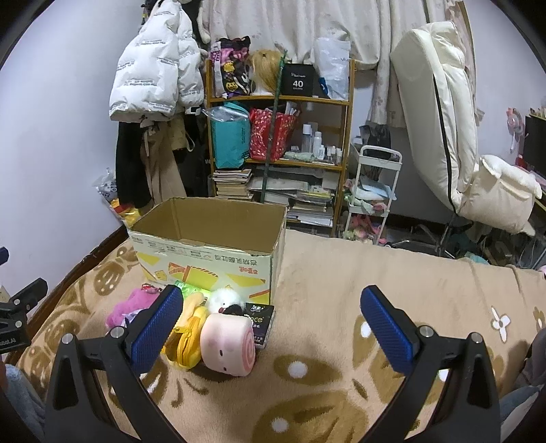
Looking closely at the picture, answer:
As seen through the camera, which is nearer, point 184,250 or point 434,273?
point 184,250

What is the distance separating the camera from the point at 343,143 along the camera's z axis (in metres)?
1.013

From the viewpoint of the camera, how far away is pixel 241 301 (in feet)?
0.935

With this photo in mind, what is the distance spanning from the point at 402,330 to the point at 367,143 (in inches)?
35.40

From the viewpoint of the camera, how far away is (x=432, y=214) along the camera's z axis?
3.892ft

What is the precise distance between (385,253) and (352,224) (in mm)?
689

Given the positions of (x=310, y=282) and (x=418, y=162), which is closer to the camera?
(x=310, y=282)

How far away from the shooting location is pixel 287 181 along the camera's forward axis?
109.3 cm

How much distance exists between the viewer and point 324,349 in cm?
25.4

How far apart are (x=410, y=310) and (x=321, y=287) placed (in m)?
0.177

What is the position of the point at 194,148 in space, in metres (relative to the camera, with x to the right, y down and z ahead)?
(-0.440, -0.438, 1.075)

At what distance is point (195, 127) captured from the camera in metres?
1.062

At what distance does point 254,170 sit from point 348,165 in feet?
1.631

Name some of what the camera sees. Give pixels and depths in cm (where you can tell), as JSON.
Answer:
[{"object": "pink roll-shaped pillow", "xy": [226, 344], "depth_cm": 19.5}, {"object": "yellow plush", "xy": [189, 327], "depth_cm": 19.9}, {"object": "open cardboard box", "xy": [208, 252], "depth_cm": 26.6}, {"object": "cream reclining chair", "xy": [454, 129]}, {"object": "wooden shelf", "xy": [307, 165], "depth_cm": 98.1}, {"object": "black packet", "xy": [260, 317], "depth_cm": 27.2}]

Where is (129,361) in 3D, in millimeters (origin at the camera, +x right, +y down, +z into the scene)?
(-51, 49, 51)

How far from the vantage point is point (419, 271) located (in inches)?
15.07

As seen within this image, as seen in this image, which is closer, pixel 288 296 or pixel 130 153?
pixel 288 296

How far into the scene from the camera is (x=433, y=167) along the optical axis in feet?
2.017
